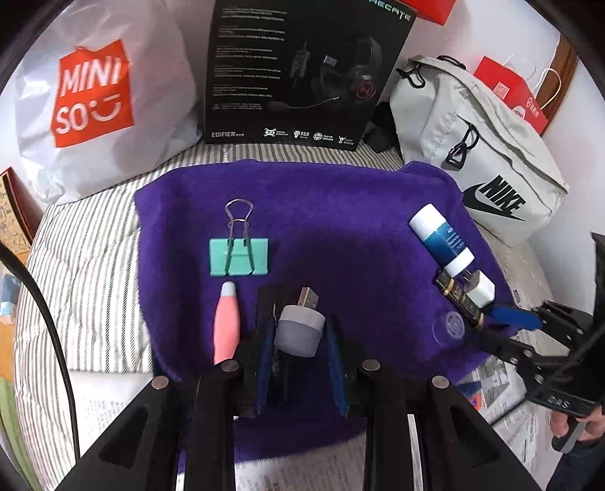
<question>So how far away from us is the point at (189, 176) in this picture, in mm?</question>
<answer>It's about 167 mm away.</answer>
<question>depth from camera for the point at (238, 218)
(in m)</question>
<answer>Approximately 0.190 m.</answer>
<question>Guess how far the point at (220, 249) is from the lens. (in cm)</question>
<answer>It's about 15.4 cm away.</answer>
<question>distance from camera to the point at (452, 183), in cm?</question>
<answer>It's about 24.4 cm away.</answer>
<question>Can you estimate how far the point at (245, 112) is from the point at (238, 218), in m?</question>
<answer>It comes to 0.139 m.</answer>
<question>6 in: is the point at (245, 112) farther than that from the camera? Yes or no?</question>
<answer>Yes.</answer>
